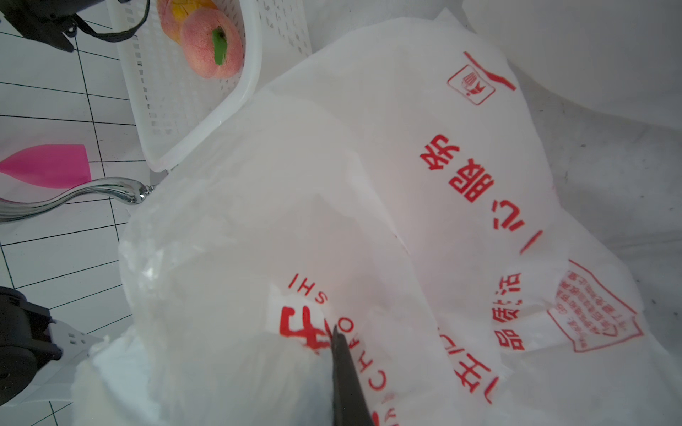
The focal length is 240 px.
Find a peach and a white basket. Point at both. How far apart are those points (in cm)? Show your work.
Peach: at (207, 21), depth: about 26.8 cm
White basket: at (181, 104), depth: about 33.7 cm
Difference in the image plane: about 9.3 cm
Depth difference = 33.7 - 26.8 = 6.9 cm
Total distance = sqrt(difference in the image plane^2 + depth difference^2) = sqrt(9.3^2 + 6.9^2) = 11.6 cm
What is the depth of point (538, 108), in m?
0.15
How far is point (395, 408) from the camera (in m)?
0.09
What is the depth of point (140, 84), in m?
0.31
